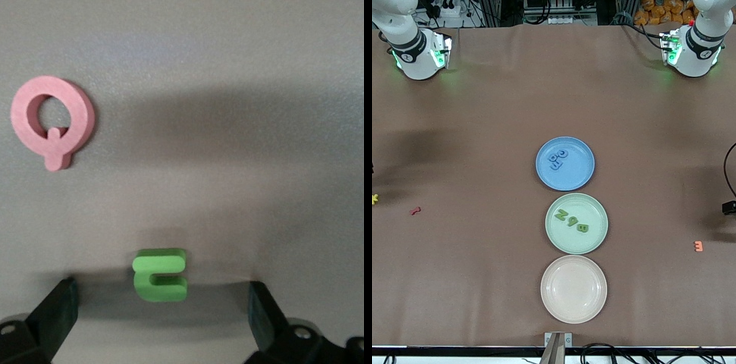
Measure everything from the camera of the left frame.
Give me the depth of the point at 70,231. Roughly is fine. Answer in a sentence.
Along the camera's viewing axis, the point at 70,231 is 0.14 m out.
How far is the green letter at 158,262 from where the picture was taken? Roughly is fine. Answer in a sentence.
The green letter at 158,262 is at a depth of 0.13 m.
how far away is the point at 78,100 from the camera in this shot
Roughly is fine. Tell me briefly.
The point at 78,100 is at a depth of 0.12 m.
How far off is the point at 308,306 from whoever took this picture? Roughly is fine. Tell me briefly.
The scene depth at the point at 308,306 is 0.14 m.
